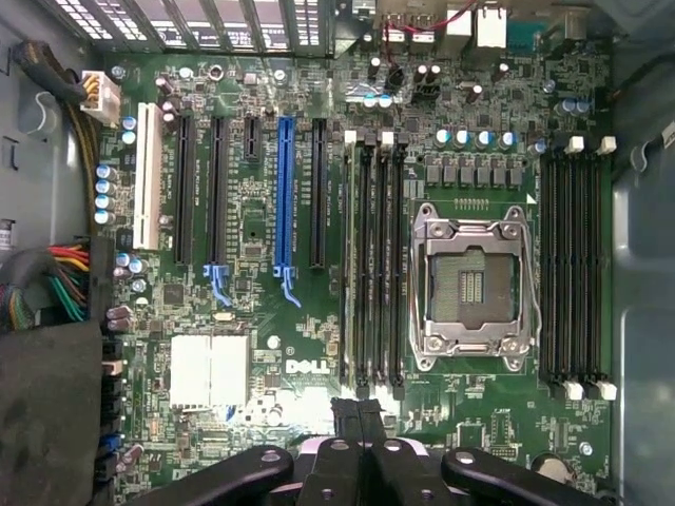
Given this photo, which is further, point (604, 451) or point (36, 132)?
point (604, 451)

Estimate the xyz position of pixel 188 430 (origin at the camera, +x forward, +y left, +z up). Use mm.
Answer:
(251, 90, -105)

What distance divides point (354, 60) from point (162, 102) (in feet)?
0.404

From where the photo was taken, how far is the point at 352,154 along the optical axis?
232 mm

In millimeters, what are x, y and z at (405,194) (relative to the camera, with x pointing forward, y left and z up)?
(259, -43, 40)

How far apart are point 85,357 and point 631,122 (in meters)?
0.338

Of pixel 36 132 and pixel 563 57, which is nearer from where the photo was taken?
pixel 36 132

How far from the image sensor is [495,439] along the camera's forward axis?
0.840 feet

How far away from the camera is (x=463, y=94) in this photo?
0.861 ft

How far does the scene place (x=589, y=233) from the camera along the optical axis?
0.854ft

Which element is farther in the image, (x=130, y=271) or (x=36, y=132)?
(x=130, y=271)

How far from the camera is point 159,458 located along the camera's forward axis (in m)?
0.250

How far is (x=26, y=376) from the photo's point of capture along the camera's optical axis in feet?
0.563

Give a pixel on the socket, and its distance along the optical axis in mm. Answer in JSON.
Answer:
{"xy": [469, 286], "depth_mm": 256}

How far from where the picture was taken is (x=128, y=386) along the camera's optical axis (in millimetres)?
251

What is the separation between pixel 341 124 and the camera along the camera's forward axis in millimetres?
260

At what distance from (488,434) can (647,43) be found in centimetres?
24.6

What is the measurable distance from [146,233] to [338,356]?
135mm
